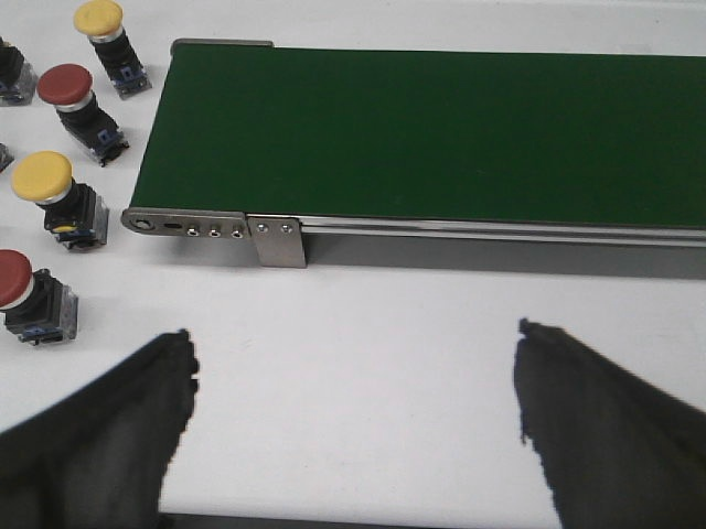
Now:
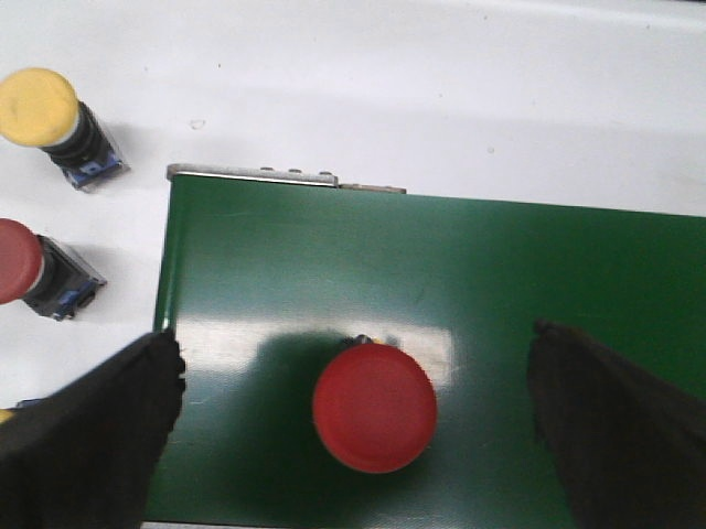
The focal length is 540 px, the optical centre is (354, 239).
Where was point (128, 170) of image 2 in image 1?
[150, 87]
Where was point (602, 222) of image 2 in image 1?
[439, 60]
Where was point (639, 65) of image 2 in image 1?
[493, 22]
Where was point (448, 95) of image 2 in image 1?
[363, 42]
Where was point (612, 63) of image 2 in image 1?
[474, 22]
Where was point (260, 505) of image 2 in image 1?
[214, 202]
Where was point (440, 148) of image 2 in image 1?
hidden
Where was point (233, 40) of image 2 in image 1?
[223, 21]
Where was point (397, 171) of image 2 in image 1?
hidden
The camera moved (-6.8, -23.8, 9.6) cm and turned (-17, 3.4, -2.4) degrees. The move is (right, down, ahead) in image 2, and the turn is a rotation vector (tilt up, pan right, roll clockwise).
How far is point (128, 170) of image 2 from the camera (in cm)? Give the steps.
Match in image 1: (150, 87)
Lens distortion: small
Corrected for the turn = (150, 87) rotated by (17, -3.4, 2.4) degrees = (90, -127)
Parallax in y = -127 - 170 = -297 px
Pixels from centre = -127 - 239 = -366 px
Depth = (focal length * move down - pixels from centre * move ahead) / parallax = (540 * (-23.8) - (-366) * 9.6) / (-297) = (-12852 - (-3513.6)) / (-297) = -9338.4 / (-297) = 31.4 cm
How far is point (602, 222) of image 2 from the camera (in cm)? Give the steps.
Match in image 1: (439, 60)
Lens distortion: small
Corrected for the turn = (439, 60) rotated by (17, -3.4, 2.4) degrees = (429, -137)
Parallax in y = -137 - 222 = -359 px
Pixels from centre = -137 - 239 = -376 px
Depth = (focal length * move down - pixels from centre * move ahead) / parallax = (540 * (-23.8) - (-376) * 9.6) / (-359) = (-12852 - (-3609.6)) / (-359) = -9242.4 / (-359) = 25.7 cm
